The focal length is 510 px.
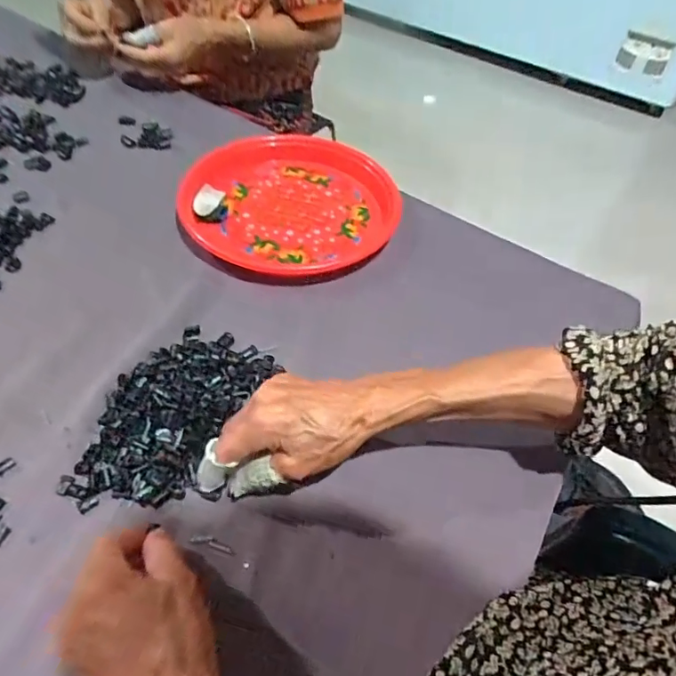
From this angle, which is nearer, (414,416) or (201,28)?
(414,416)

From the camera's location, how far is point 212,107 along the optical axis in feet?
2.325

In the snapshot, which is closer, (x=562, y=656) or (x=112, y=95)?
(x=562, y=656)

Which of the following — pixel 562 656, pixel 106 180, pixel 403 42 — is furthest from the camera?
pixel 403 42

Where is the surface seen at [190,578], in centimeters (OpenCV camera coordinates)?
(-8.2, 13.3, 28.4)

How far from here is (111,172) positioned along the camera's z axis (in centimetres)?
61.1

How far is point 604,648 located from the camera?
0.308 m

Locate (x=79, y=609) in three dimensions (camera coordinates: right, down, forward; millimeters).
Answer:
(-128, 135, 255)

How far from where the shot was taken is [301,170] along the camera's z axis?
2.089 feet

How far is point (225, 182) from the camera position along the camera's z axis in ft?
1.950

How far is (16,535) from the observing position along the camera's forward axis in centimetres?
35.3

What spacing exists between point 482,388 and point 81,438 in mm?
301

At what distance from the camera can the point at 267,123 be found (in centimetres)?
87.0

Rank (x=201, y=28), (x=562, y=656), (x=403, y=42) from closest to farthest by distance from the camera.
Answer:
(x=562, y=656), (x=201, y=28), (x=403, y=42)

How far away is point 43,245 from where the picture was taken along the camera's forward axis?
0.532 metres

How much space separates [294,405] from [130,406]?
15.1 centimetres

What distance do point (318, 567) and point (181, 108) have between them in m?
0.605

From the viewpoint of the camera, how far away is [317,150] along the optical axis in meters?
0.639

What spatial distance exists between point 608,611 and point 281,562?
0.225 meters

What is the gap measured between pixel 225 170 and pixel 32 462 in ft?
1.225

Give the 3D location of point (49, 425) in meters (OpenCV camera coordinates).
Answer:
(-0.224, 0.068, 0.398)

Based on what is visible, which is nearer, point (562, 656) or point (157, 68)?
point (562, 656)

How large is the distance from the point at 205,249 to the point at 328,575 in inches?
12.69
